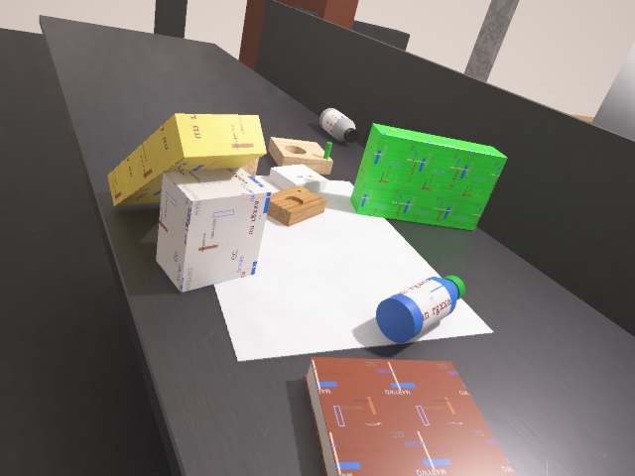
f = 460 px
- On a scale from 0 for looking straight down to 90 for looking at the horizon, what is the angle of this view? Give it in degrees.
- 62 deg.
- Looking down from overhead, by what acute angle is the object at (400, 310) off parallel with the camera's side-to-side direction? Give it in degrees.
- 45 deg.
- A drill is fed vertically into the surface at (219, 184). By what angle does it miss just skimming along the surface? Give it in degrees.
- 90 deg.
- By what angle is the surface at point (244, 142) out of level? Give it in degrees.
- 51 deg.
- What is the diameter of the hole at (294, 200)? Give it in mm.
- 27mm.
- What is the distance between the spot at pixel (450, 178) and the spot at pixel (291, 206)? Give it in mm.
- 257mm.
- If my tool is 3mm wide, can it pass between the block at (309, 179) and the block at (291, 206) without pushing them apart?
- Yes.
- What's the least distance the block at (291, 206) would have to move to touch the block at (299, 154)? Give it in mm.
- 109mm.
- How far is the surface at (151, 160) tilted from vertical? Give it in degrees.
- 0 deg.
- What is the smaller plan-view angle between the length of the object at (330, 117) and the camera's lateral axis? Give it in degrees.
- 64 deg.
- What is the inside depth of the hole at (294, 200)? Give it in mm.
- 6mm.
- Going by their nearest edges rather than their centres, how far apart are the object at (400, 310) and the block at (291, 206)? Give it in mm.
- 194mm.
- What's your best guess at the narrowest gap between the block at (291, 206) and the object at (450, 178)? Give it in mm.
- 56mm.
